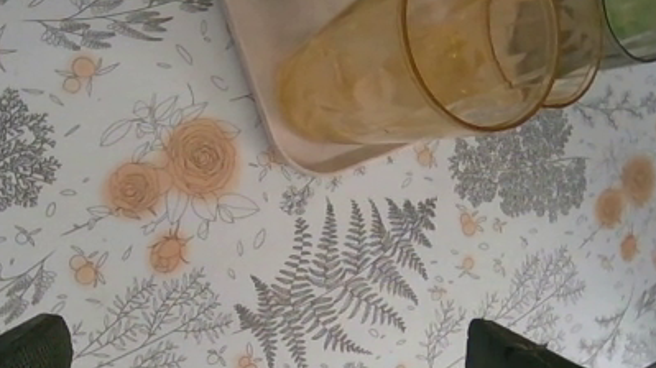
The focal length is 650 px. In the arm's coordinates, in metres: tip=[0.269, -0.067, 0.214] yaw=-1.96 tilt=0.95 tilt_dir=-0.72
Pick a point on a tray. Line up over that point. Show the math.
Tray: pixel (272, 25)
Where the gripper would land: (109, 287)
Gap right in the image ~ 0.091 m
Gap up in the image ~ 0.150 m
Image right, in the arm's axes = (cos(yaw), sin(yaw)) = (cos(-1.96), sin(-1.96)) = (-0.379, -0.925)
Image up, in the arm's axes = (-sin(yaw), cos(yaw)) = (0.925, -0.379)
Move = gap right * image right + gap up * image up = 0.091 * (-0.379, -0.925) + 0.150 * (0.925, -0.379) = (0.104, -0.141) m
Target = tip + move = (0.269, -0.067) + (0.104, -0.141) = (0.373, -0.208) m
Length of the move = sqrt(0.104**2 + (-0.141)**2) = 0.175 m
Lined up to begin with (within 0.02 m)? 0.175 >= 0.02, so no
